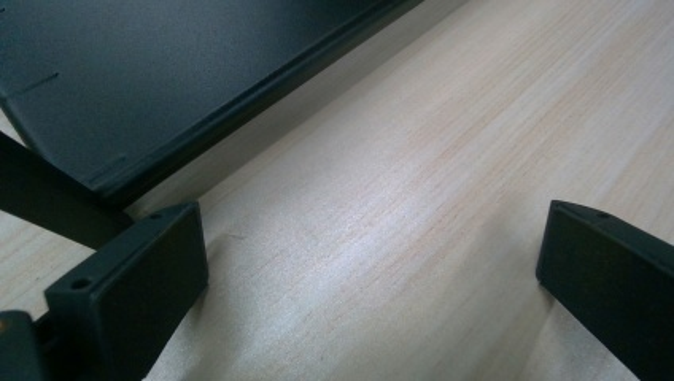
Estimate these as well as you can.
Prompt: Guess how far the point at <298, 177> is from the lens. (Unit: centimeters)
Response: ~14.0 centimeters.

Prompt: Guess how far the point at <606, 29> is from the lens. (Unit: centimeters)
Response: ~17.9 centimeters.

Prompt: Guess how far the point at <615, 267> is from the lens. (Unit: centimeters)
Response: ~7.5 centimeters.

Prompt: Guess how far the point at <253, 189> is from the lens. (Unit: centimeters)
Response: ~13.8 centimeters.

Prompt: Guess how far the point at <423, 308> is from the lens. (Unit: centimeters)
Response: ~11.7 centimeters.

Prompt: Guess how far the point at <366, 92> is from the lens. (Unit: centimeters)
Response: ~16.1 centimeters.

